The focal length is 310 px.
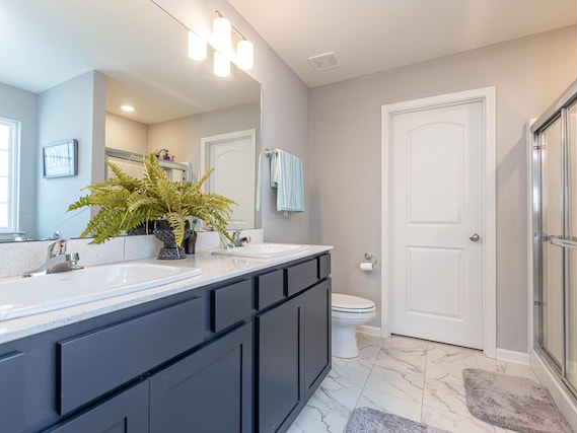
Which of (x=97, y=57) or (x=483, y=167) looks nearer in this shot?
(x=97, y=57)

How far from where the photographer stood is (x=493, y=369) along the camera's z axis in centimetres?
214

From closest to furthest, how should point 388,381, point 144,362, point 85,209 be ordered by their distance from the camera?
point 144,362, point 85,209, point 388,381

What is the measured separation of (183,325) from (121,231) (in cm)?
54

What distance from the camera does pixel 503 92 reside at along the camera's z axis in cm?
231

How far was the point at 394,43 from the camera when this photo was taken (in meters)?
2.30

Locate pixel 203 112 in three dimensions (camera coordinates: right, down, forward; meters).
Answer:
(-0.48, -0.59, 1.72)

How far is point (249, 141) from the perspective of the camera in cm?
207

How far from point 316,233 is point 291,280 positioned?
1565 millimetres

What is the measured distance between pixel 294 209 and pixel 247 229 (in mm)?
489

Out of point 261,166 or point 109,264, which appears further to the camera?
point 261,166

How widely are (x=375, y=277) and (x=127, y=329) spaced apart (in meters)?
2.33

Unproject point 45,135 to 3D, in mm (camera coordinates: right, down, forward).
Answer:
(-813, -271, 991)

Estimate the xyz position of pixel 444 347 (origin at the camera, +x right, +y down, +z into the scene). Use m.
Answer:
(1.22, 1.03, 2.48)

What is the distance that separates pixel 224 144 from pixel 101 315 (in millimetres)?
1416

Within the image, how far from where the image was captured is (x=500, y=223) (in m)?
2.32

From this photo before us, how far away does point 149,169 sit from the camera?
1295mm

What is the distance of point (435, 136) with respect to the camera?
2573 mm

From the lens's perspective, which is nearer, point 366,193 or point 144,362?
point 144,362

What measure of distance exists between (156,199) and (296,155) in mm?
1679

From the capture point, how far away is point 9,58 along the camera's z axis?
0.92m

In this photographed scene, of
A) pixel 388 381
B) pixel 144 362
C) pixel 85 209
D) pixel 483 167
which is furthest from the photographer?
pixel 483 167

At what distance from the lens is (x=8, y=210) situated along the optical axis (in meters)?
0.92
